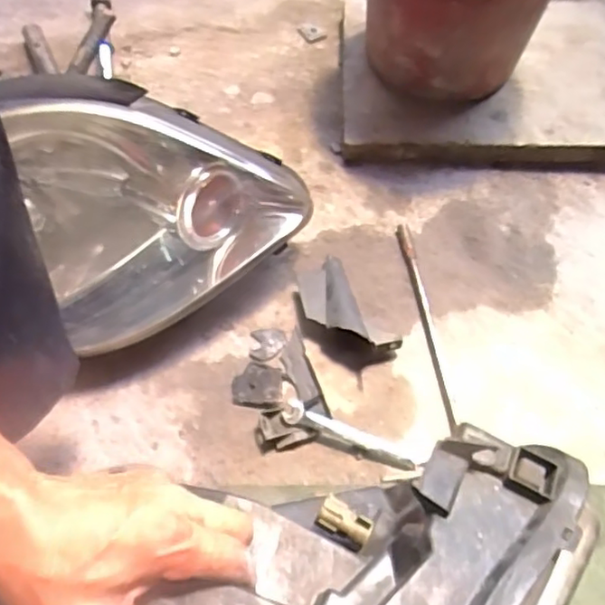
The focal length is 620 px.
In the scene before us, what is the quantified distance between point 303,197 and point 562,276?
330 millimetres

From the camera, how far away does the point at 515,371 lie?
2.222 feet

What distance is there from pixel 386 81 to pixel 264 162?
0.865 feet

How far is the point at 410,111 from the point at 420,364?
1.100 ft

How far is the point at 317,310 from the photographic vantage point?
666 mm

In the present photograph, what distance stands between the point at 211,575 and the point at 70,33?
0.79m

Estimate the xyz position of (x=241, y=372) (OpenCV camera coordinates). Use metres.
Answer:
(-0.065, 0.072, 0.658)

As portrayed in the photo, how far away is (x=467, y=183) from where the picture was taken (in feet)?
2.60

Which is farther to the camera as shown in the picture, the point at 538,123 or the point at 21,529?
the point at 538,123

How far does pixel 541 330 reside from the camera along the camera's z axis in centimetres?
70.8

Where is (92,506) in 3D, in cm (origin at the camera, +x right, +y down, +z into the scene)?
(-10.4, 10.1, 31.3)

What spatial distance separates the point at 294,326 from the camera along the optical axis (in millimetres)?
682

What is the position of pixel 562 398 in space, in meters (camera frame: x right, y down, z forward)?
(0.275, 0.100, 0.663)

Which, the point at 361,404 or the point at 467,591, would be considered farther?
the point at 361,404

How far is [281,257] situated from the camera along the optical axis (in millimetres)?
729

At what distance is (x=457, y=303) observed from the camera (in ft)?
2.33

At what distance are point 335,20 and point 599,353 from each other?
0.59 metres

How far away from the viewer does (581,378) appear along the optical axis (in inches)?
26.80

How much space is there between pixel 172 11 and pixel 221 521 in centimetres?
77.8

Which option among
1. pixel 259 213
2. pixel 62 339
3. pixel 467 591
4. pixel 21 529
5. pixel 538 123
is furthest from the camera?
pixel 538 123

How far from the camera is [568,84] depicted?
0.83 metres

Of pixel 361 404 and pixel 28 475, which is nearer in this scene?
pixel 28 475

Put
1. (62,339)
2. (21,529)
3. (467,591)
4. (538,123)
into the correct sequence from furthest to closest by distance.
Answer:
(538,123) → (62,339) → (467,591) → (21,529)
